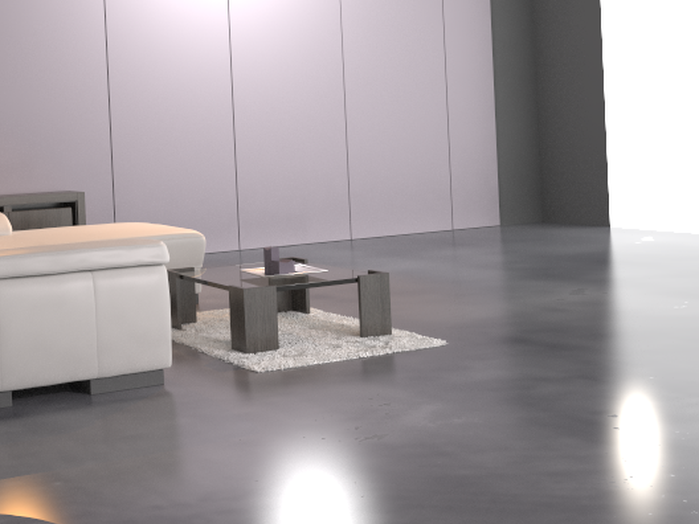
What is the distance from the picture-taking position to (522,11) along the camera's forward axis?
406 inches

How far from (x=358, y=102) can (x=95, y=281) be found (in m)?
5.60

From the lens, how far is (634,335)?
503cm

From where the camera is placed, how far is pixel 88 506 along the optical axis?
299cm

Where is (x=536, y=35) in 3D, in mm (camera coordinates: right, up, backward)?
(1660, 2011, -10365)

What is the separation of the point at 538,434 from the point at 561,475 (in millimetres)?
402

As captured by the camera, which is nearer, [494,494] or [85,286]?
[494,494]

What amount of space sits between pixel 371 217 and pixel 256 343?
4.91 meters

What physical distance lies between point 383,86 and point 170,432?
6321mm

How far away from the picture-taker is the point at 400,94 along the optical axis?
973 centimetres

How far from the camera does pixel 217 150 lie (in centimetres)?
894

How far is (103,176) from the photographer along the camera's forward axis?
27.9 ft

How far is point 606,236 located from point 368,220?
189 centimetres

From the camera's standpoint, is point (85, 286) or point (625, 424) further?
point (85, 286)

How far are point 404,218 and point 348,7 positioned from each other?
1.82 metres

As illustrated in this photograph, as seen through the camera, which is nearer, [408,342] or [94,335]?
[94,335]

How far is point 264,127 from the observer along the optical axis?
9.13m

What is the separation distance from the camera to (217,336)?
5.31 m

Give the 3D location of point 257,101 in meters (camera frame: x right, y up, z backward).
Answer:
(-0.72, 1.25, -9.07)

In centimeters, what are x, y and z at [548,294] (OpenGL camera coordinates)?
(104, -16, -626)

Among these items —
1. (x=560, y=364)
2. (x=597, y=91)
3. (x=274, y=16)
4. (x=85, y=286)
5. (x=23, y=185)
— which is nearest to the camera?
(x=85, y=286)

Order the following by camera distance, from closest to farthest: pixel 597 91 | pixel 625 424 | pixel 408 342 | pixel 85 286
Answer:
pixel 625 424
pixel 85 286
pixel 408 342
pixel 597 91

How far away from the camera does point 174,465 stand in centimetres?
333
